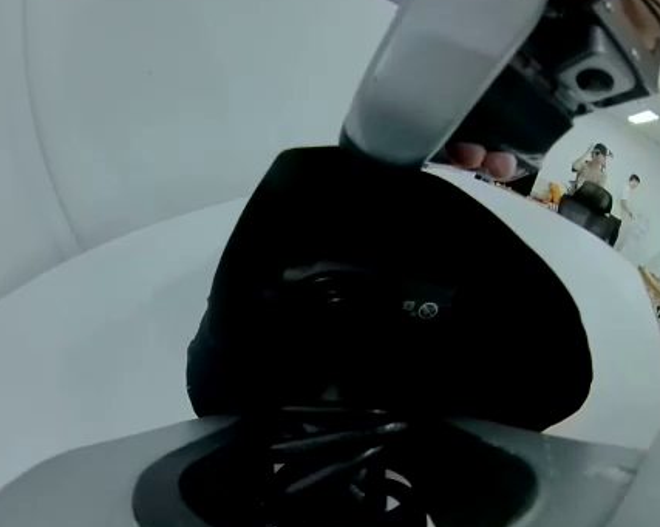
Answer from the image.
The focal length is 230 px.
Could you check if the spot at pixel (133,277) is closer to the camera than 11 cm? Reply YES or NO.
NO.
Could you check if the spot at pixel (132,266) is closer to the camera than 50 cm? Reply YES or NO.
YES.
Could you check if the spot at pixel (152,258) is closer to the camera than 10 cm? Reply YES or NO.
NO.
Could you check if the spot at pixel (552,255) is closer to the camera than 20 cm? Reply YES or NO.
NO.
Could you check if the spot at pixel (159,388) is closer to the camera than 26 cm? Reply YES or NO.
YES.
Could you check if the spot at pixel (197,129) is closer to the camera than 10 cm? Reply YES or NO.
NO.
